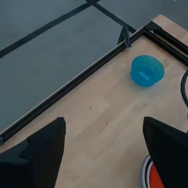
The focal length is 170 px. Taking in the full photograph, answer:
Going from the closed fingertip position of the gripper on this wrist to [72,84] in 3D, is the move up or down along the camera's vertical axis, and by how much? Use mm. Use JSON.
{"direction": "up", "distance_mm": 53}

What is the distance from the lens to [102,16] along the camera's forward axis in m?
1.90

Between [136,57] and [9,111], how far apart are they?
3.424 ft

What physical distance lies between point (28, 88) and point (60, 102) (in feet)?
3.03

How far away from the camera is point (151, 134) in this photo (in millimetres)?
95

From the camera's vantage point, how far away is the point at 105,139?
504 mm

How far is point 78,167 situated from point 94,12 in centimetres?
184.4

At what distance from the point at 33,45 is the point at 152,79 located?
51.30 inches

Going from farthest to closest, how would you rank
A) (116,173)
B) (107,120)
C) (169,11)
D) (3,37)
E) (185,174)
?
1. (169,11)
2. (3,37)
3. (107,120)
4. (116,173)
5. (185,174)

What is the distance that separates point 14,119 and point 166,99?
1060 millimetres

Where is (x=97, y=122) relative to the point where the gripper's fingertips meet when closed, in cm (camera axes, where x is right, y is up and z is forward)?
(0.4, -6.7, 41.8)

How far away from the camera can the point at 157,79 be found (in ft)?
2.00

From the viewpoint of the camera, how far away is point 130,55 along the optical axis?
26.60 inches

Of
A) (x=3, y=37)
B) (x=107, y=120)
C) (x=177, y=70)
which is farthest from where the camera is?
(x=3, y=37)

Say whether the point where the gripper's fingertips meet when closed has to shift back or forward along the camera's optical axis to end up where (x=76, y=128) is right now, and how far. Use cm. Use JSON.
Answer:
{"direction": "forward", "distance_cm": 40.0}

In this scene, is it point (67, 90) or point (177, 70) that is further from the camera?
point (177, 70)

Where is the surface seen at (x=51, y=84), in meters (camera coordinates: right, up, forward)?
(-0.350, 0.080, 1.403)

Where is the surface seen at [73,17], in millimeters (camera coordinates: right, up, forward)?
(-224, 828, 1828)

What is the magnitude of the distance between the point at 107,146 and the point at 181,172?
44.1cm

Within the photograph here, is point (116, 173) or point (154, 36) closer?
point (116, 173)

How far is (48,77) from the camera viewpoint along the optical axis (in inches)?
56.47

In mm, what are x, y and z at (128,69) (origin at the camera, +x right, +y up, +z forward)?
(130, 91, 640)

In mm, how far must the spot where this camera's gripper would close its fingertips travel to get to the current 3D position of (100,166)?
401

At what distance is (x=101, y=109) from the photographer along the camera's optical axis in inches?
21.58

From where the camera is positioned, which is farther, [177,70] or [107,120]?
[177,70]

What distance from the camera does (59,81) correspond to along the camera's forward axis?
56.13 inches

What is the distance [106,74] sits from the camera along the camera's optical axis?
61.7 cm
